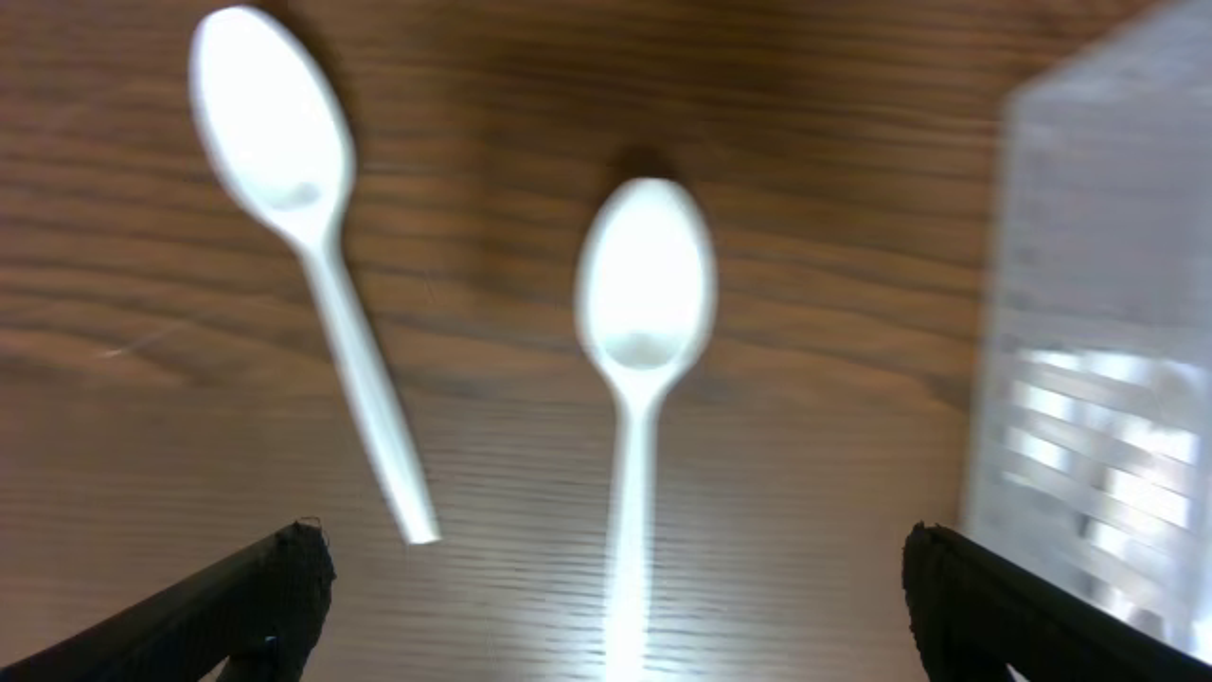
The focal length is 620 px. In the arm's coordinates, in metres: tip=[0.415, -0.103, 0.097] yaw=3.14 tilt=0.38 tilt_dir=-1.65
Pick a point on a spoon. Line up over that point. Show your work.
Spoon: pixel (267, 112)
Spot straight below the gripper: (596, 419)
Gap right in the image ≈ -0.099 m
Gap up in the image ≈ 0.094 m
Image right, in the arm's axes = (cos(yaw), sin(yaw)) = (cos(3.14), sin(3.14)) = (-1.000, 0.002)
Image up, in the arm's axes = (-sin(yaw), cos(yaw)) = (-0.002, -1.000)
Move = gap right * image right + gap up * image up = -0.099 * (-1.000, 0.002) + 0.094 * (-0.002, -1.000) = (0.099, -0.094) m
Goal = tip + move = (0.415, -0.103) + (0.099, -0.094) = (0.514, -0.197) m
Length of the move = sqrt(0.099^2 + (-0.094)^2) = 0.137 m
Lined up to begin with (within 0.02 m)? 0.137 >= 0.02, so no
